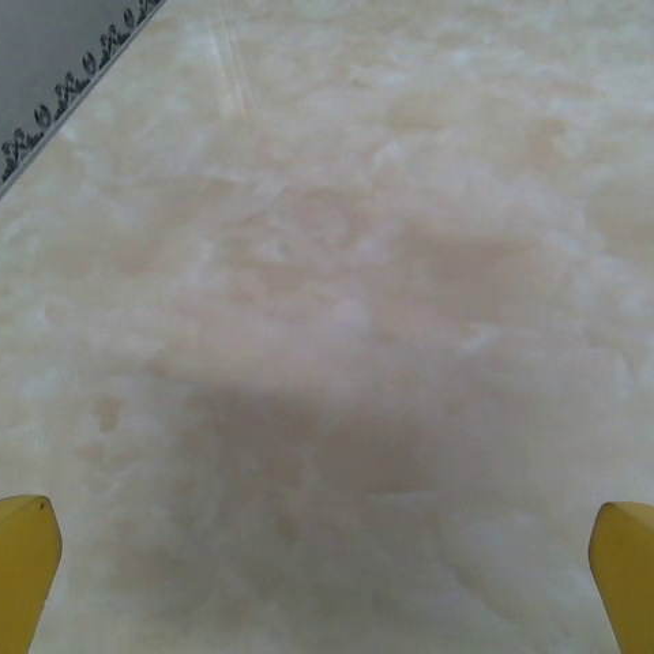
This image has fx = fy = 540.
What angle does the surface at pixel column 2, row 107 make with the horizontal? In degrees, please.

89

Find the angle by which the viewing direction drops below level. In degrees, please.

58

